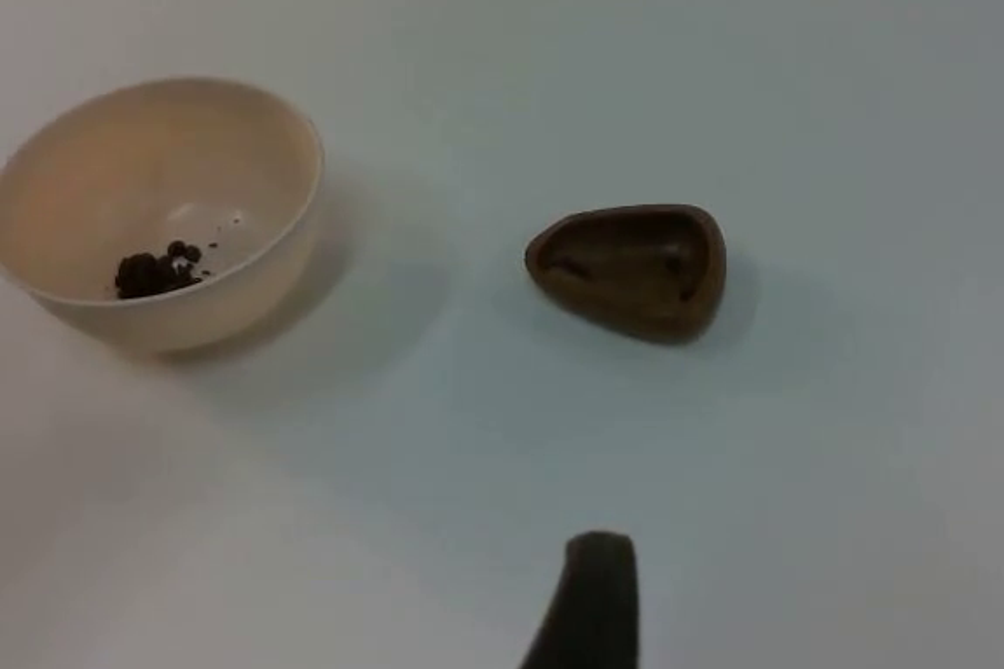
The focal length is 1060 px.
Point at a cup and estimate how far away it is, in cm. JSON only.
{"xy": [631, 268], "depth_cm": 52.0}
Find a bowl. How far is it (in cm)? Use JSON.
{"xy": [159, 208], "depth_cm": 54.4}
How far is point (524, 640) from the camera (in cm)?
40.5
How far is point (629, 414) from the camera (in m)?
0.470
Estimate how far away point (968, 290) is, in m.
0.511
